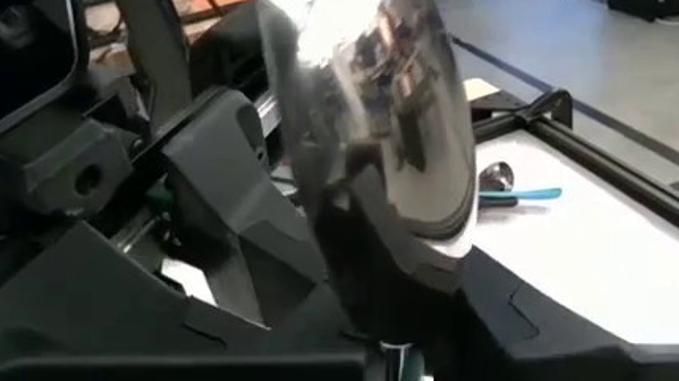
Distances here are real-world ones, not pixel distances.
From point (572, 21) to point (461, 271) it is 3.8 m.
Comparing point (461, 271) with point (589, 45), the object at greater depth is point (589, 45).
From the viewpoint of this photo, point (572, 21) is 3.3 m away.
Point (671, 76) and point (670, 68) sit about 0.1 m from each other.
The distance from the camera to point (671, 76) is 2.4 m.
Comparing point (356, 294) and point (138, 5), the more distant object is point (138, 5).
As the crow flies, point (356, 294) to point (589, 45) is 3.4 m.
